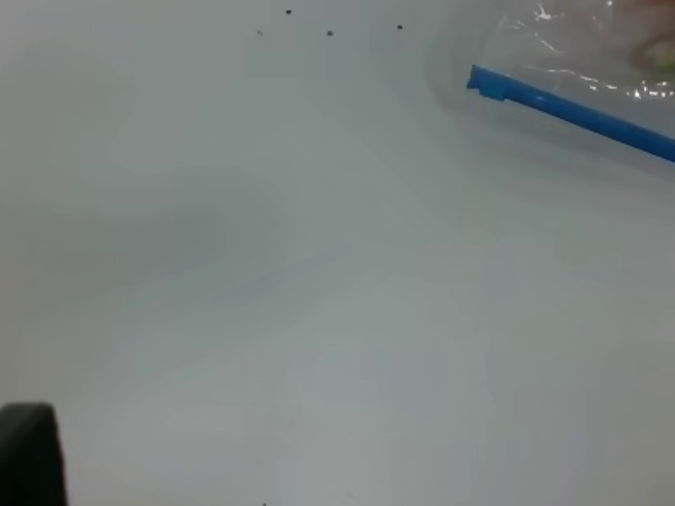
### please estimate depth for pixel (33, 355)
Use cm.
Approx. 41.3 cm

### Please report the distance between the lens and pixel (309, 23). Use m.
Approx. 0.504 m

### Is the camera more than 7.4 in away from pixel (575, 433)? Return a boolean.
True

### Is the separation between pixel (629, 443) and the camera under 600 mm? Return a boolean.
True

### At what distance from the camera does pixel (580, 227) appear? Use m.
Approx. 0.444 m

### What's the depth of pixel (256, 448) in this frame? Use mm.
Approx. 387 mm

